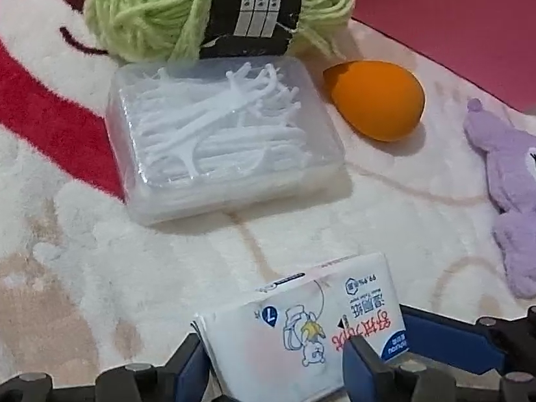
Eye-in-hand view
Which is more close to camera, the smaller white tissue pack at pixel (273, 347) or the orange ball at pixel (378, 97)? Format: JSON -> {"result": "smaller white tissue pack"}
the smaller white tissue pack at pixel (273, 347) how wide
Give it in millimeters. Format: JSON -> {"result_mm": 42}
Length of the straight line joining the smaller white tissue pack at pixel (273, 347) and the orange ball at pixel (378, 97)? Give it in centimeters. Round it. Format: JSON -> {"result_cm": 14}
